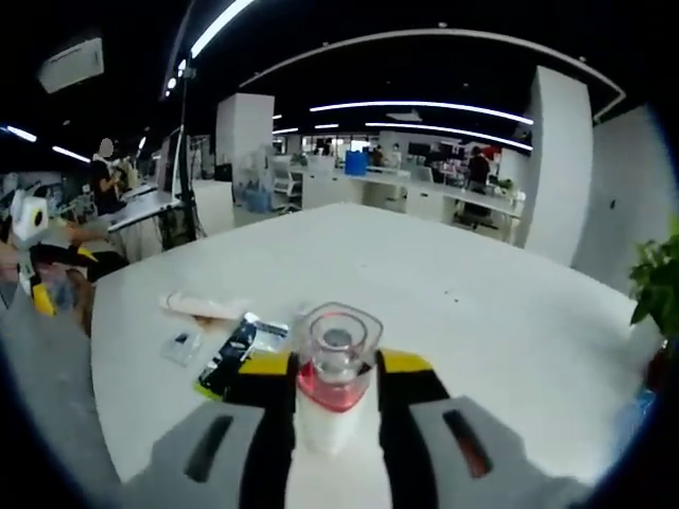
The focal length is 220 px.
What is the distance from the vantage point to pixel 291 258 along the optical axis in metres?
0.54

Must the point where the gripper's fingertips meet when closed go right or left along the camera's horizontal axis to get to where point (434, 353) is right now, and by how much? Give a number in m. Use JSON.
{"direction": "right", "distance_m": 0.128}

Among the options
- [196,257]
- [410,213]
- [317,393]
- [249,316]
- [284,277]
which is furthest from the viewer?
[410,213]

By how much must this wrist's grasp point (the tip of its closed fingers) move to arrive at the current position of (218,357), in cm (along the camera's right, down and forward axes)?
(-17.2, 8.5, 11.6)

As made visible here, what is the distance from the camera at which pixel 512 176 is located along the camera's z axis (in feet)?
12.38

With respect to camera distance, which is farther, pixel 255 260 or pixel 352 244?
pixel 352 244

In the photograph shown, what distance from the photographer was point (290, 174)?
3261 millimetres

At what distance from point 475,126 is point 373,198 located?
3.84m

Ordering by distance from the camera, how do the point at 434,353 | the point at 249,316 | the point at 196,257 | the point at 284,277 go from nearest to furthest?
the point at 434,353, the point at 249,316, the point at 284,277, the point at 196,257

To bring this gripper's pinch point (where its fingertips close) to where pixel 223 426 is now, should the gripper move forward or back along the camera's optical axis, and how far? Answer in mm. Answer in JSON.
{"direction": "back", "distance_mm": 82}

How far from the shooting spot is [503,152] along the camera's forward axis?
3742 millimetres

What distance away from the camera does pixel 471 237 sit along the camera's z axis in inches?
30.34

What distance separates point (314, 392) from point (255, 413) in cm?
5.2

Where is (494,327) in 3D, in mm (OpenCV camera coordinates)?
(286, 134, 313)

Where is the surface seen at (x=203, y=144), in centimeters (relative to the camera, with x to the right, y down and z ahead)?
(-316.7, -256.5, 408.8)

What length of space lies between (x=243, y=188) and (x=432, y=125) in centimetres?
481.0

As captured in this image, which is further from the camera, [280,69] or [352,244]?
[280,69]

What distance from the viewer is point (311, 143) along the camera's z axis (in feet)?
16.85

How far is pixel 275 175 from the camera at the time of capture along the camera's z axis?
3509 mm

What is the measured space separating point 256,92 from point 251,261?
5.16 m

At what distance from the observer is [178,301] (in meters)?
0.30

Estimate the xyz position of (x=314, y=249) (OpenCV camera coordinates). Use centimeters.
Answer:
(-6.0, -0.9, 58.8)

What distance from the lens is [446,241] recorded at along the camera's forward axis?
0.70 meters

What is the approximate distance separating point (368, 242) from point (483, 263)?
35.9cm

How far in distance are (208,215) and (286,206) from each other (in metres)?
1.83

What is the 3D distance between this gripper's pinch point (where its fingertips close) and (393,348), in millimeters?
191
